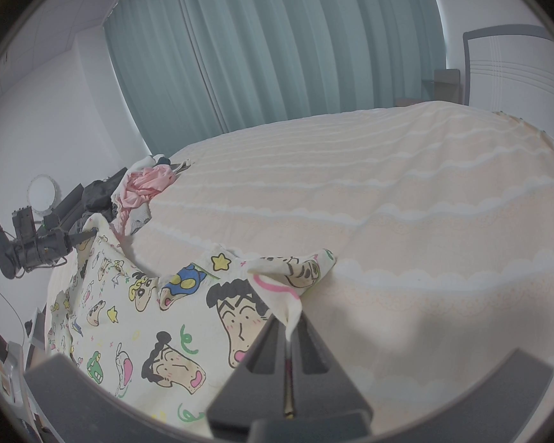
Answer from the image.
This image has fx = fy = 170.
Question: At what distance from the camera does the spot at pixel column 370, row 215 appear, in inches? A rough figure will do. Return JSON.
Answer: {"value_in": 7}

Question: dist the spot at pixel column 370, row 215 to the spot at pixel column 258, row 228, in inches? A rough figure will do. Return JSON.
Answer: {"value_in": 5}

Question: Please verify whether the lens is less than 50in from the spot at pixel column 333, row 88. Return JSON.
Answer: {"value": true}

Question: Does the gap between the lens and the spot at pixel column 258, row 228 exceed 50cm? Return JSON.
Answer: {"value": false}

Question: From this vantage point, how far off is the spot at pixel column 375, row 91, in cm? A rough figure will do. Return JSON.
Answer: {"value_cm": 80}

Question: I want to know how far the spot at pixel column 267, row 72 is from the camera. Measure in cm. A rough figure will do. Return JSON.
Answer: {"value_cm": 92}

